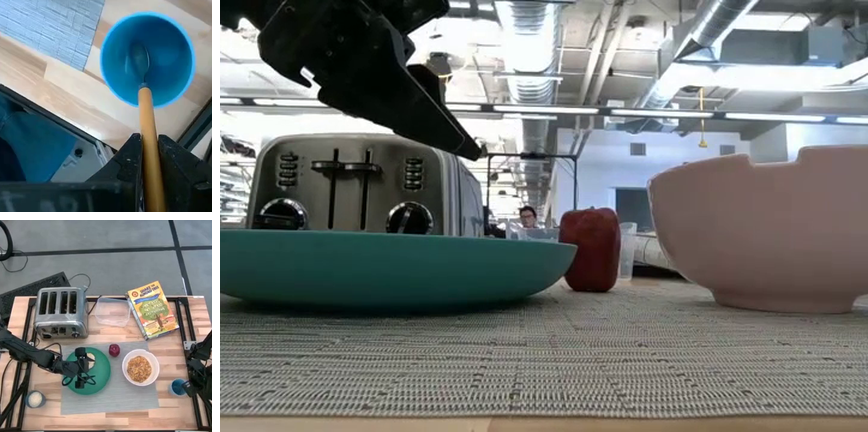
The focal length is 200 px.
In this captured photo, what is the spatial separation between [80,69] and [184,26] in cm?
15.2

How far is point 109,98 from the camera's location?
0.988ft

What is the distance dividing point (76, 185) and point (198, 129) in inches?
10.12

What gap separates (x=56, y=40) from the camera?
0.291 meters

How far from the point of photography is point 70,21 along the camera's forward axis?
0.271m

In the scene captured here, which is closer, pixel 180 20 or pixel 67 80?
pixel 180 20

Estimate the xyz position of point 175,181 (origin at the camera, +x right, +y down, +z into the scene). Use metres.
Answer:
(0.026, 0.028, 0.071)

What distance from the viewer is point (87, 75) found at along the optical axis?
29.9 cm

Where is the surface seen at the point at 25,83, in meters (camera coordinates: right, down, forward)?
(-0.132, -0.037, 0.349)

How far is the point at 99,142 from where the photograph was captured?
1.130ft

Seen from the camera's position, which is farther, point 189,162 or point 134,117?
point 134,117

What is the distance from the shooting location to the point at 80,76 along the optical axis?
0.994 feet

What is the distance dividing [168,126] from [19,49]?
10.00 inches

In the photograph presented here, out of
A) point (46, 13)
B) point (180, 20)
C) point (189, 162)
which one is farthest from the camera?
point (46, 13)

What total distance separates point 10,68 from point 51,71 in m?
0.078

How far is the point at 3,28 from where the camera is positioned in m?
0.316

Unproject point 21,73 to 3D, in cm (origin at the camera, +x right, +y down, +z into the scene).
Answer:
(-13.4, -5.2, 34.2)

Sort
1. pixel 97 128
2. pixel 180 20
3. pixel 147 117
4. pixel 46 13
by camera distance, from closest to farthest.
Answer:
pixel 147 117
pixel 180 20
pixel 46 13
pixel 97 128

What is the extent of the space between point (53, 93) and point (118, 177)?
0.292 metres

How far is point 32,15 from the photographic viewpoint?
289 millimetres

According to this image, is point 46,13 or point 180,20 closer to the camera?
point 180,20

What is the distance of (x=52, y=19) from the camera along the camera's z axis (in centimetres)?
28.0

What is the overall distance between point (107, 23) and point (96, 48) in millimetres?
36
